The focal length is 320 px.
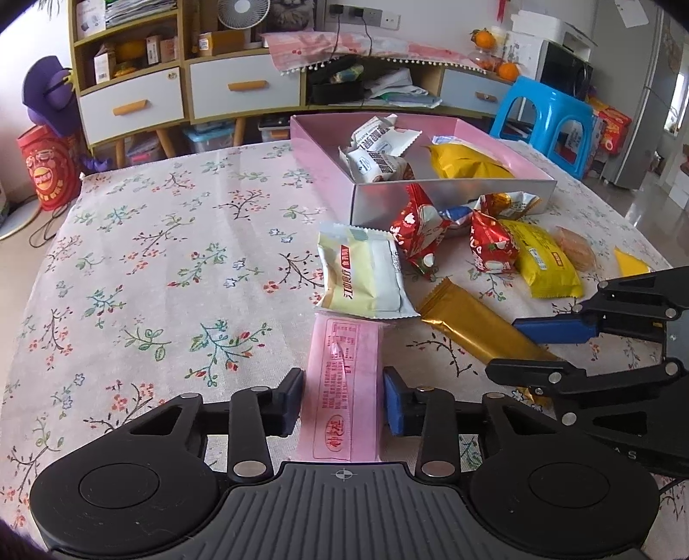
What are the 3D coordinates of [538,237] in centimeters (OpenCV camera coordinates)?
(16.7, -5.2, 23.9)

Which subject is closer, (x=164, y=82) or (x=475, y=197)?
(x=475, y=197)

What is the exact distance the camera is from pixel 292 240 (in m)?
0.252

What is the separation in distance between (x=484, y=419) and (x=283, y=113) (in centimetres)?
117.5

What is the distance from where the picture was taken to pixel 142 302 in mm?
196

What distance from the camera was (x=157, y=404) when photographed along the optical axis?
0.149m

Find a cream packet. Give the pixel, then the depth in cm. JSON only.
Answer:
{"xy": [362, 276], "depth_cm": 20.5}

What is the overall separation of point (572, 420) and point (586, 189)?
51.9 centimetres

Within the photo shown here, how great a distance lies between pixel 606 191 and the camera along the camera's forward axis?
56.42 inches

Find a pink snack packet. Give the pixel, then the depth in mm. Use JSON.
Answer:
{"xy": [345, 358], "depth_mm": 149}

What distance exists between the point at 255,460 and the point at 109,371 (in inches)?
6.22

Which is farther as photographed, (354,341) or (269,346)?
(269,346)

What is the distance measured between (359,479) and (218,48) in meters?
1.121

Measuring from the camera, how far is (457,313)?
0.196 meters

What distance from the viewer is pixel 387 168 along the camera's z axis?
24.1 cm

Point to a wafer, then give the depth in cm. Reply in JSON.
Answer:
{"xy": [575, 250], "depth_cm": 24.4}

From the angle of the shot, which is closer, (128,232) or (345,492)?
(345,492)

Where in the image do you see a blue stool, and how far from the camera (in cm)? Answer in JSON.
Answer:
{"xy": [551, 108], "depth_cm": 82.5}

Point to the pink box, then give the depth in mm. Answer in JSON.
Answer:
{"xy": [319, 155], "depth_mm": 268}

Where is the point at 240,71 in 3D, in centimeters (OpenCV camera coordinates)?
(-33.6, -71.7, 79.9)

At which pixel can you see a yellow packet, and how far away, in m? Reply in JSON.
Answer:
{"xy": [543, 267], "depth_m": 0.214}

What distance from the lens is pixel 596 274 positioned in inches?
10.04

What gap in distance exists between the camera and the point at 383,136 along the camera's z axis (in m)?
0.287
